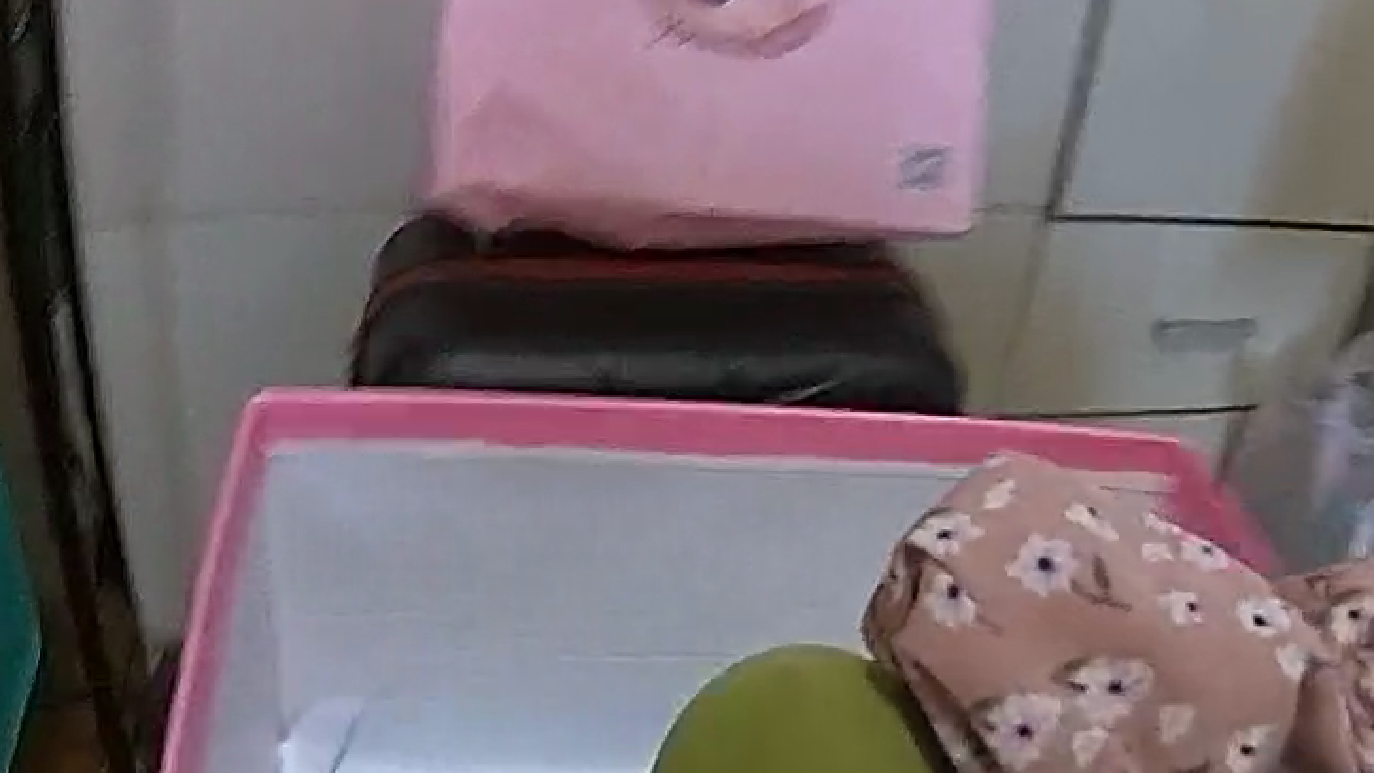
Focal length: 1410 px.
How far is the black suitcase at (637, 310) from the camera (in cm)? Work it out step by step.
Actual size: about 34.9 cm
Opposite edges: (367, 298), (944, 325)
Size in the image = sqrt((944 - 367)^2 + (325 - 298)^2) = 578 px
Depth = focal length * actual size / size in the image = 1410 * 34.9 / 578 = 85.1 cm
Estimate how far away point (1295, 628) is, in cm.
12.6
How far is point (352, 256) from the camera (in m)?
0.91
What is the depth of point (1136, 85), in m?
1.00
